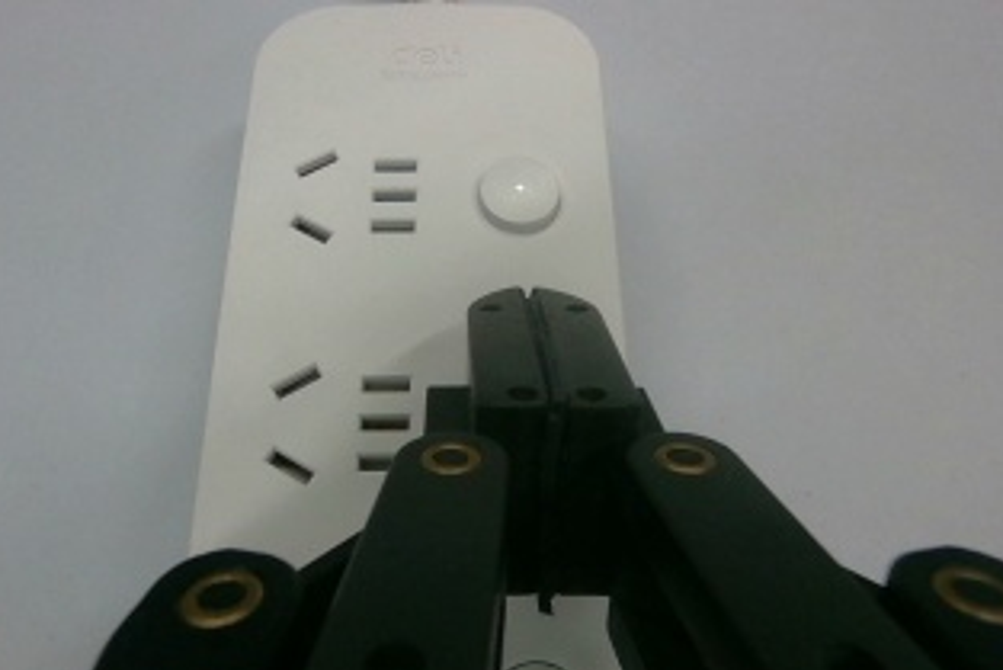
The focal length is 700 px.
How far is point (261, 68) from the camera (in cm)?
13.9
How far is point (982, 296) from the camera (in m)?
0.153
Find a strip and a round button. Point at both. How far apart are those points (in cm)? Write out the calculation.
Strip: at (427, 242), depth ≈ 12.5 cm
Round button: at (517, 197), depth ≈ 12.6 cm
Gap in the image plane ≈ 1.8 cm
Depth gap = 12.6 − 12.5 = 0.1 cm
Total distance = √(gap in the image plane² + depth gap²) = √(1.8² + 0.1²) = 1.8 cm
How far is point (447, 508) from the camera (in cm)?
6.7
